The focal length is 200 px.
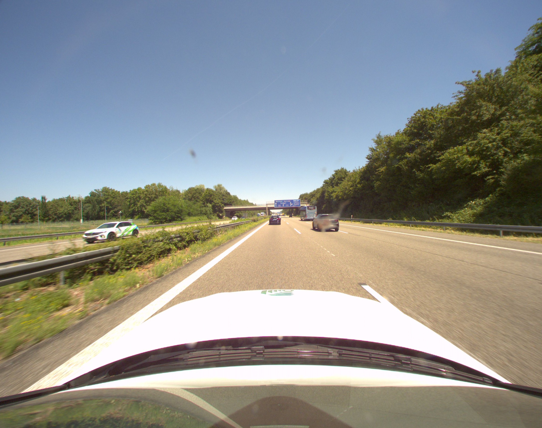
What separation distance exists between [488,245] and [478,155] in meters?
14.3

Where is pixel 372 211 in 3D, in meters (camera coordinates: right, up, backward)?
(18.00, 0.21, -37.49)

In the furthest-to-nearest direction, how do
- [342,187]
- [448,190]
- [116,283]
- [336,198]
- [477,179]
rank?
1. [336,198]
2. [342,187]
3. [448,190]
4. [477,179]
5. [116,283]

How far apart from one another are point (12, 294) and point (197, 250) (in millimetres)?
5064

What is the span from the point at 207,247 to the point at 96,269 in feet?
13.4

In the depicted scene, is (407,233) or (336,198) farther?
(336,198)

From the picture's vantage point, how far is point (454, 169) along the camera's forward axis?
19.2m

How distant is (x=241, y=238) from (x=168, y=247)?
6.20m

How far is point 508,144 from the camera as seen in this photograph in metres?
17.0

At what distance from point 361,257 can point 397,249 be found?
2.57 m

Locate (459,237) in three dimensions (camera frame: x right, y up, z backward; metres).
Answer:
(11.17, -1.47, -12.27)

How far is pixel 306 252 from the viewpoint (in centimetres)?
800

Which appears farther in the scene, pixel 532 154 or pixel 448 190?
pixel 448 190

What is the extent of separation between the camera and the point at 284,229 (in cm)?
2160

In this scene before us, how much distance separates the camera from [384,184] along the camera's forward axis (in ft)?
100

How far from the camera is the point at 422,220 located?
21.7 meters

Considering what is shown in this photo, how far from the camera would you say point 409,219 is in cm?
2307

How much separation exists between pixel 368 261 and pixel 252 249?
467 cm

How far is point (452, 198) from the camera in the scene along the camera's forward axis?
21335mm

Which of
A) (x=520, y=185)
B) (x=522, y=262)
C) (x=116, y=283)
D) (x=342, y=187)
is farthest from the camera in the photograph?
(x=342, y=187)

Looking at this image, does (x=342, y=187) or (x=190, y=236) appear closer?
(x=190, y=236)

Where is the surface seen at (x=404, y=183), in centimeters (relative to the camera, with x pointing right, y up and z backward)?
(1746, 394, -2720)

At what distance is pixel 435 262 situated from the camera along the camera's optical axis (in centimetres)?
615
